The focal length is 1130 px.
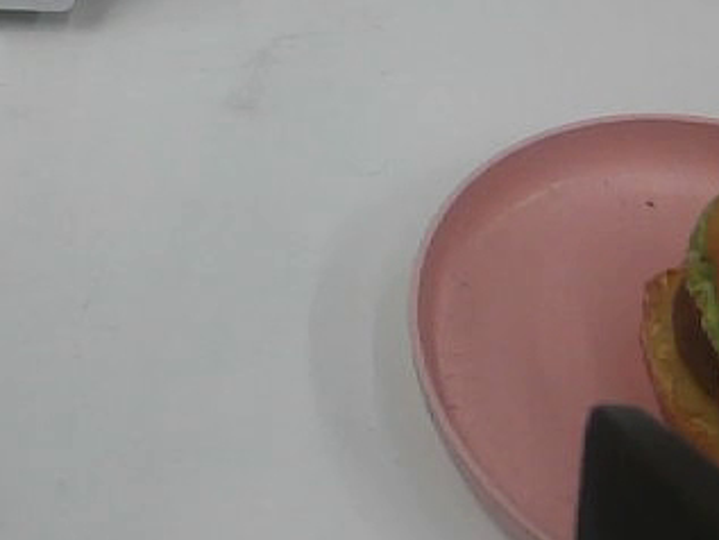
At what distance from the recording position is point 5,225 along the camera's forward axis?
0.446 metres

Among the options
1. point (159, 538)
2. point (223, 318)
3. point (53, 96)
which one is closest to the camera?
point (159, 538)

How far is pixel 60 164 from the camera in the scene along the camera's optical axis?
0.469m

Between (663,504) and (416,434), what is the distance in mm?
298

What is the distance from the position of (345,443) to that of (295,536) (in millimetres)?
38

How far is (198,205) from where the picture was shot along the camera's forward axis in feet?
1.506

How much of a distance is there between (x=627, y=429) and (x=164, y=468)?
0.291 m

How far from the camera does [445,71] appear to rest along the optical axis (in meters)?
0.519

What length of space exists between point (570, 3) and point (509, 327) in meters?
0.208

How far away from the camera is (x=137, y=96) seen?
1.632 ft

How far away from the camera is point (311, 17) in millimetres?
538

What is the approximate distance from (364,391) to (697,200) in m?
0.161

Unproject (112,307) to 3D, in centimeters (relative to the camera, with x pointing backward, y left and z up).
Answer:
(-42.5, 9.4, -1.4)

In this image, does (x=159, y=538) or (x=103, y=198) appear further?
(x=103, y=198)

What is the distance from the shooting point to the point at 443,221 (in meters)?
0.425

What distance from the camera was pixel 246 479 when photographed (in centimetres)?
38.4

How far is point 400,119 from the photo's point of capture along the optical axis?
1.632 feet

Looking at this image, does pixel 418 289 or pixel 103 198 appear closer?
pixel 418 289

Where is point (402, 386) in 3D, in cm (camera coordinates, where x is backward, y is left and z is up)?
(-41.1, -1.5, -4.1)

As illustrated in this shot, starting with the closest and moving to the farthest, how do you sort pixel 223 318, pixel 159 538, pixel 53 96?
1. pixel 159 538
2. pixel 223 318
3. pixel 53 96

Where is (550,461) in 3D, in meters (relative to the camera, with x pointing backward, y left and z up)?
(-0.388, -0.062, -0.063)

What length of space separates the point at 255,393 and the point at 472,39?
0.721ft

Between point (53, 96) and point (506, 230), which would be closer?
point (506, 230)
